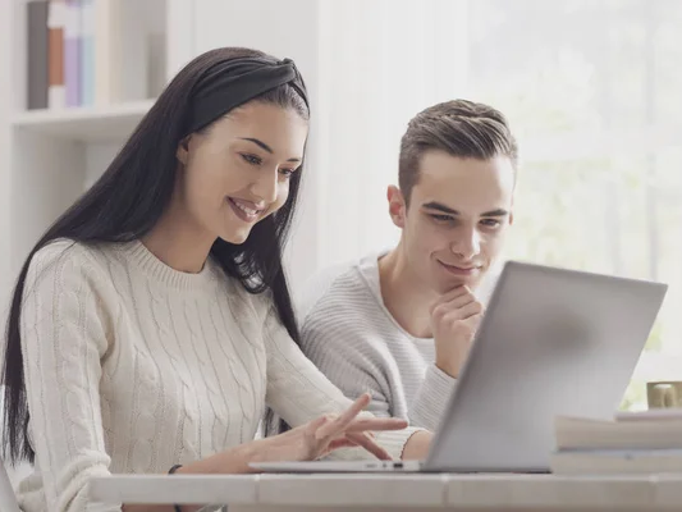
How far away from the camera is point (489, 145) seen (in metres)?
2.10

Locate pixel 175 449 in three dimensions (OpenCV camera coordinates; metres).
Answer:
(-0.24, 0.29, 1.77)

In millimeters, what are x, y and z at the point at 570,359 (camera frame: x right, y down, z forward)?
(200, 90, 1049)

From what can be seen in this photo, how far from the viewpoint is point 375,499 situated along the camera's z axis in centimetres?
79

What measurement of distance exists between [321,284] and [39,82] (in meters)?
1.20

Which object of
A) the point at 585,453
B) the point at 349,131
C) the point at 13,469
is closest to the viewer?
the point at 585,453

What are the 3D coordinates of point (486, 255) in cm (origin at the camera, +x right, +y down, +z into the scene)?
(25, 0, 210)

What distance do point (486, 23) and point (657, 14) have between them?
17.0 inches

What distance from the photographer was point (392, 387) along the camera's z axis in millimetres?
2095

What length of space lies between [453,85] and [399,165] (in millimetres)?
857

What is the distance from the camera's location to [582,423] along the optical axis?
828 mm

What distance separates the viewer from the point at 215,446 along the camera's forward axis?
1831mm

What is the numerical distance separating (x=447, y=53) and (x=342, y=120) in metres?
0.36

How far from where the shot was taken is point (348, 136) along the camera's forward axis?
2873 millimetres

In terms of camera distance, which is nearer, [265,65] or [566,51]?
[265,65]

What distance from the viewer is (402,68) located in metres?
2.93

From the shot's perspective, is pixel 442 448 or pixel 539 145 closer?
pixel 442 448

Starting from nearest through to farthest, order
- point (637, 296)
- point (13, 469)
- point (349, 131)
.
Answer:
point (637, 296), point (13, 469), point (349, 131)

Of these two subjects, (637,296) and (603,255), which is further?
(603,255)

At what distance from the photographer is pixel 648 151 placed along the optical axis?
9.81 feet

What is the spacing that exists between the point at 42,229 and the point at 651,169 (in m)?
1.56

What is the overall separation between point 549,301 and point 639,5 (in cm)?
223

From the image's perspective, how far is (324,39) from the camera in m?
2.84
